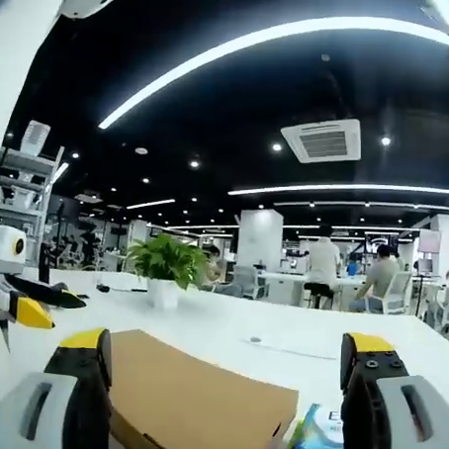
In the robot's view, is the plant narrower than 0.4 metres? yes
Looking at the frame, which way is the plant from the box @ (188, 415), up or down? up
Thinking about the plant, would the box @ (188, 415) need to go farther away from the camera or closer to the camera to end up in the same spot? farther
